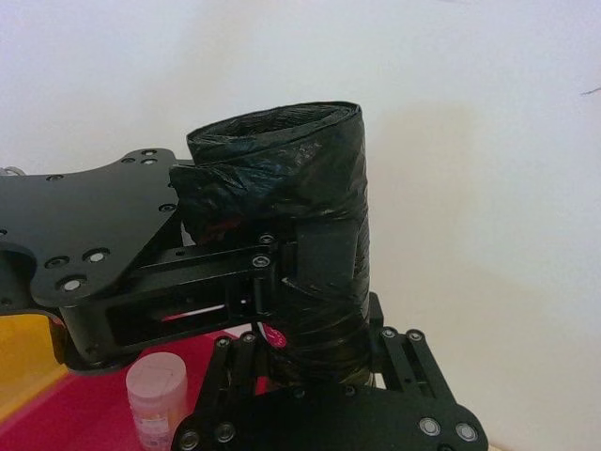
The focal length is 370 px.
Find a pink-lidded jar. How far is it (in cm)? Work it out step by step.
Location: (155, 380)
Edge pixels: (130, 402), (185, 401)
Size in pixels = √((185 - 130)² + (402 - 401)²) = 55 px
Real size ≈ 4.5 cm
Distance from the camera = focal length × real size / size in pixels = 370 × 4.5 / 55 = 30.3 cm
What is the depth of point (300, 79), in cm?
26.1
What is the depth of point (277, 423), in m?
0.10
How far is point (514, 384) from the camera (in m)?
0.28
